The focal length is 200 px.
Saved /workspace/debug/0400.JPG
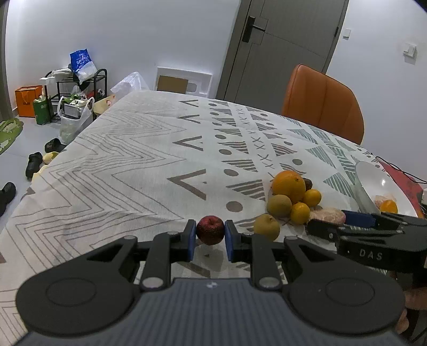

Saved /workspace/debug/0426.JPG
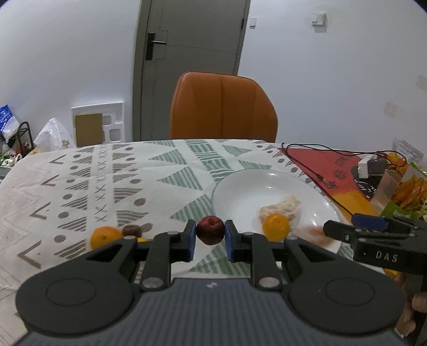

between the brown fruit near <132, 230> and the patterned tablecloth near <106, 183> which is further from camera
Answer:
The patterned tablecloth is farther.
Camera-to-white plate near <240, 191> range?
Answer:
About 323 mm.
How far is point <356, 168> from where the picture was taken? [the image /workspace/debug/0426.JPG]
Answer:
Around 557 mm.
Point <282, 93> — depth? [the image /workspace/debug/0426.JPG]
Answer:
Roughly 1149 mm from the viewpoint.
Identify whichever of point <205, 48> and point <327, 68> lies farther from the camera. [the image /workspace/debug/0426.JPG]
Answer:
My answer is point <205, 48>.
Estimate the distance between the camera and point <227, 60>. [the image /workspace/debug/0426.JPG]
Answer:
1515 mm or so.
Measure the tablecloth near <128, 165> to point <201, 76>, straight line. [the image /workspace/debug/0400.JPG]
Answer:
I get 1496 mm.
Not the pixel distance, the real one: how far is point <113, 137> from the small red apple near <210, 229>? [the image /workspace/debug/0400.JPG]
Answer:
About 211 mm, straight-line.
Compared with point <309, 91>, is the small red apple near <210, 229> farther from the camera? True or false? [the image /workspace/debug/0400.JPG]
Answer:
False
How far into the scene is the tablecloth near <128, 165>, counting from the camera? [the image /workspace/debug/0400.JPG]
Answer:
Maybe 221 mm.
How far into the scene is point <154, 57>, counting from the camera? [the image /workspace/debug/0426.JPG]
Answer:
Point <154, 57> sits about 1305 mm away.
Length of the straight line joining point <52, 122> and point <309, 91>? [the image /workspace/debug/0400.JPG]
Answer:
Approximately 2159 mm.
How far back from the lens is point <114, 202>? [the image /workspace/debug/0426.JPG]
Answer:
About 276 mm.
